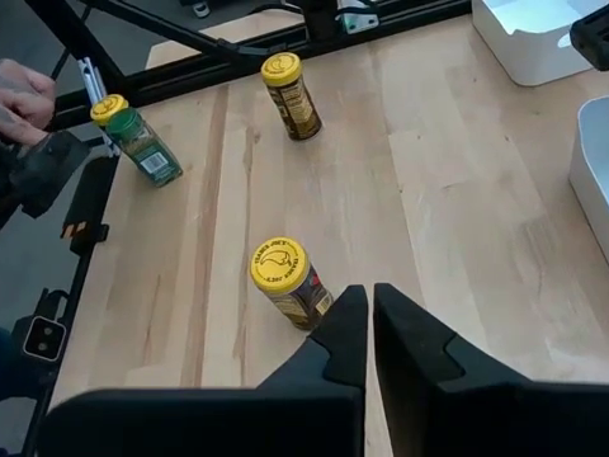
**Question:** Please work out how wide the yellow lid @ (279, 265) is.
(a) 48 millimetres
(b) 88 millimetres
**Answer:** a

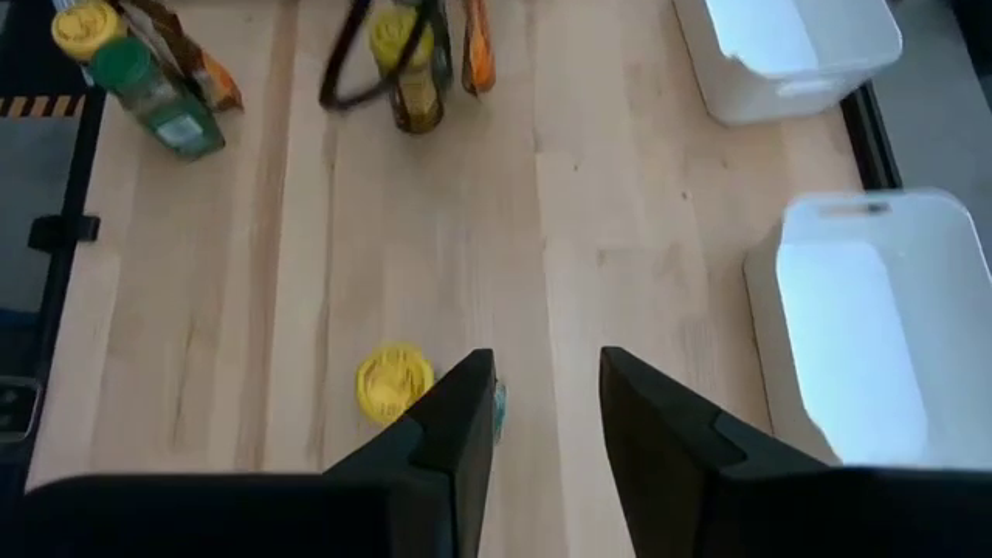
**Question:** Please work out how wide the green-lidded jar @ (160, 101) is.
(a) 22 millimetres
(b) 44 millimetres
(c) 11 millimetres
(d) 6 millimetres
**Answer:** b

